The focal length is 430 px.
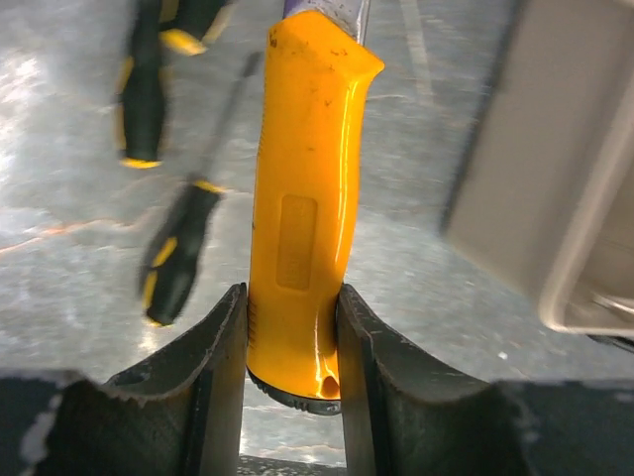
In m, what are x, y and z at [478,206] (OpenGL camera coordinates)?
(0.110, 0.021, -0.298)

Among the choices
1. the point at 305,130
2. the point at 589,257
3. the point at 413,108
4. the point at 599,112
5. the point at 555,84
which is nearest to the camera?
the point at 305,130

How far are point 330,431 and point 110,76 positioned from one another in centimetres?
30.7

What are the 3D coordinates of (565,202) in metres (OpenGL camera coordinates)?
(0.135, 0.019, -0.238)

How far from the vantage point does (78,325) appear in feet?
0.774

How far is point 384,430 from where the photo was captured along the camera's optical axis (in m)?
0.072

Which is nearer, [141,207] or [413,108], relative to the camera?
[141,207]

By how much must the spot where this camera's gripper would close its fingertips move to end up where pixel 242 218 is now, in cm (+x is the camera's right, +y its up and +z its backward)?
(-3.7, 3.1, -11.0)

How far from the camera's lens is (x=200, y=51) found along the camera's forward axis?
0.201m

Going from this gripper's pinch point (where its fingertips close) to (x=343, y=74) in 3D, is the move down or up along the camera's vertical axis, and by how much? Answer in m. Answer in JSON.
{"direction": "up", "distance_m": 0.062}

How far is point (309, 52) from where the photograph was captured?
113 millimetres

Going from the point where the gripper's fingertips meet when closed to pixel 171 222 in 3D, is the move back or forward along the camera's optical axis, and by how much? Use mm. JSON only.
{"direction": "forward", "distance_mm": 92}

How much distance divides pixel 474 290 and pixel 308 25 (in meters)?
0.316

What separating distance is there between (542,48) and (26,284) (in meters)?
0.328

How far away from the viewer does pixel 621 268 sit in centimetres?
39.0

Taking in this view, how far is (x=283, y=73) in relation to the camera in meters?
0.115

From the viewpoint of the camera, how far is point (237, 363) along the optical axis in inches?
4.42

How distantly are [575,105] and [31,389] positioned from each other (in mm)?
280

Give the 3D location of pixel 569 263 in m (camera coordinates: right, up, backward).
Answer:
(0.135, -0.014, -0.234)

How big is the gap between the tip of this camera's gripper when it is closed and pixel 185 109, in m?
0.130

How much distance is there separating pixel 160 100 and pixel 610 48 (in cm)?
23.1

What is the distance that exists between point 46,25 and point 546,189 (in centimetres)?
27.0

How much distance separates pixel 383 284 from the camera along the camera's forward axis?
1.078 ft

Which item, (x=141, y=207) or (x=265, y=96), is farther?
(x=141, y=207)

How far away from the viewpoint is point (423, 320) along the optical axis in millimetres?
363

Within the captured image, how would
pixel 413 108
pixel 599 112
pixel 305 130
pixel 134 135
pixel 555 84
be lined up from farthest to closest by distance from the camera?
1. pixel 413 108
2. pixel 555 84
3. pixel 599 112
4. pixel 134 135
5. pixel 305 130
